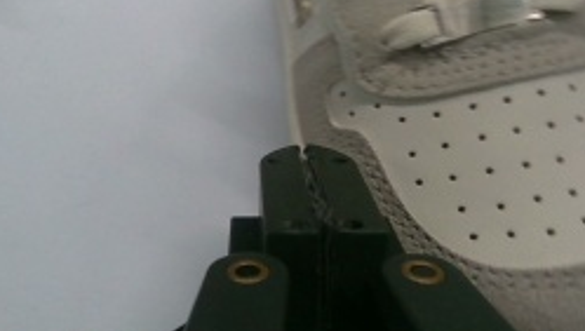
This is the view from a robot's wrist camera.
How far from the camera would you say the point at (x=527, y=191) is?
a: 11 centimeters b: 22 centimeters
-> a: 11 centimeters
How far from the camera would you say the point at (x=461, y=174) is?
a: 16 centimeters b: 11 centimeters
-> b: 11 centimeters
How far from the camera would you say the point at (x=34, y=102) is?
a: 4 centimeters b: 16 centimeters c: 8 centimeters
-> b: 16 centimeters
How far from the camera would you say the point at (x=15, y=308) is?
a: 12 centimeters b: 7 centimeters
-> a: 12 centimeters
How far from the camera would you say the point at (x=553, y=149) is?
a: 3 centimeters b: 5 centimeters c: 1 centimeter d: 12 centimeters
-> d: 12 centimeters
